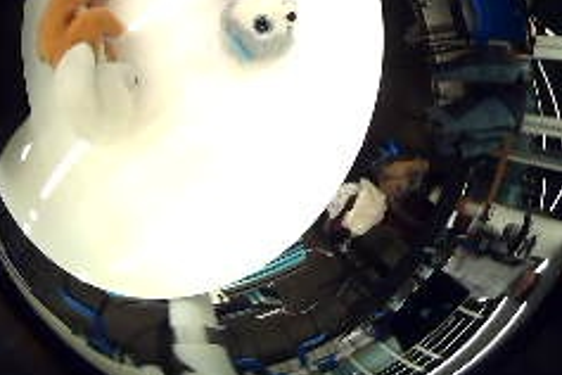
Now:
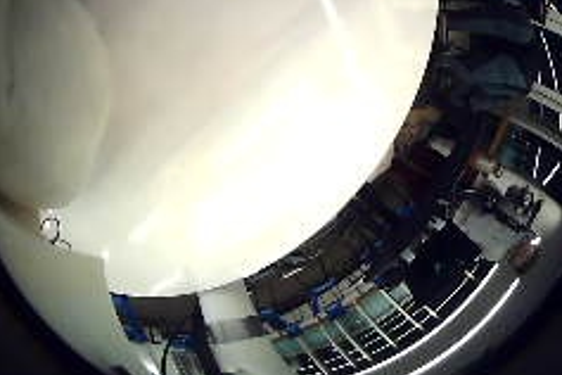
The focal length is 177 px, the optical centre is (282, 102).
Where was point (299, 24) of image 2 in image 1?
[248, 106]
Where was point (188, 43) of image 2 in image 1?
[187, 114]
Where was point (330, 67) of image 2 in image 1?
[270, 131]
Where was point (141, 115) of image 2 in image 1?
[158, 146]
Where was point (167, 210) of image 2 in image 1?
[160, 209]
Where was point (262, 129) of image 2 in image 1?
[224, 165]
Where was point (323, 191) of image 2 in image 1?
[274, 219]
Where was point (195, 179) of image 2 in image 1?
[181, 190]
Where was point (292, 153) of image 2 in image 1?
[245, 183]
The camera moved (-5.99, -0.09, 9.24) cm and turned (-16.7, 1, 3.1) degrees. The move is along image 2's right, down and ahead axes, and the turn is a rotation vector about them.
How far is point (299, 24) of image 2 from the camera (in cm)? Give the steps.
Match in image 1: (248, 106)
Lens distortion: small
Corrected for the turn = (248, 106) rotated by (16.7, -1, -3.1) degrees = (242, 55)
Shift in x = 242 − 299 = -57 px
Pixels from centre = 242 − 282 = -40 px
Depth = (focal length × move right − pixels from centre × move ahead) ÷ shift = (177 × (-5.99) − (-40) × 9.24) ÷ (-57) = (-1060.23 − (-369.6)) ÷ (-57) = -690.63 ÷ (-57) = 12.1 cm
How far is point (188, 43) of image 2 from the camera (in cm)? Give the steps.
Match in image 1: (187, 114)
Lens distortion: too large to triangulate
Depth by eye ≈ 9.3 cm
